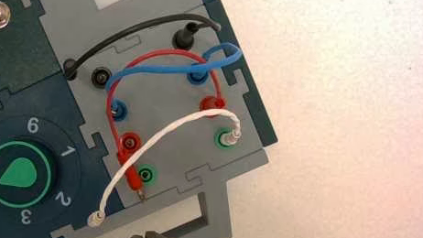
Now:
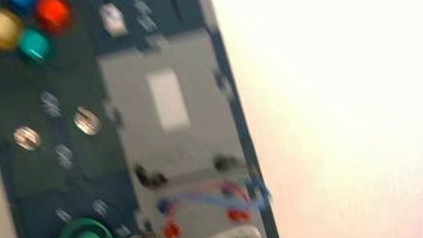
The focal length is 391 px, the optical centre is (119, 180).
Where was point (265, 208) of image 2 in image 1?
[251, 93]
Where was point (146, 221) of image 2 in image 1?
[95, 133]
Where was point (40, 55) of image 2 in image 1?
out of view
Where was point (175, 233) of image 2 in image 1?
[135, 147]
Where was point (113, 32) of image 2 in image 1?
out of view
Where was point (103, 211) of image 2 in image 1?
[35, 130]
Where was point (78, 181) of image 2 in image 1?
out of view
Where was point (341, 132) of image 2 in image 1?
out of view
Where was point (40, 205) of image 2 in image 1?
out of view
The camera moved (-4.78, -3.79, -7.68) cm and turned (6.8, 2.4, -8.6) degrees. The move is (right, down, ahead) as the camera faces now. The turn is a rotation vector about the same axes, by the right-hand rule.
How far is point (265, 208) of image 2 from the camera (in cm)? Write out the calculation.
In image 1: (251, 93)
Lens distortion: small
Corrected for the turn = (251, 93) rotated by (-6.8, -2.4, 8.6) degrees = (239, 160)
Shift in y = 160 - 208 = -48 px
Pixels from centre = 160 - 180 = -20 px
Depth = (focal length × move down - pixels from centre × move ahead) / shift = (391 × (-3.79) - (-20) × (-7.68)) / (-48) = (-1481.89 - 153.6) / (-48) = -1635.49 / (-48) = 34.1 cm
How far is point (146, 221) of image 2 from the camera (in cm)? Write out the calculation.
In image 1: (95, 133)
Lens distortion: small
Corrected for the turn = (95, 133) rotated by (-6.8, -2.4, 8.6) degrees = (83, 175)
Shift in x = 83 - 146 = -63 px
Pixels from centre = 83 - 119 = -36 px
Depth = (focal length × move right - pixels from centre × move ahead) / shift = (391 × (-4.78) - (-36) × (-7.68)) / (-63) = (-1868.98 - 276.48) / (-63) = -2145.46 / (-63) = 34.1 cm
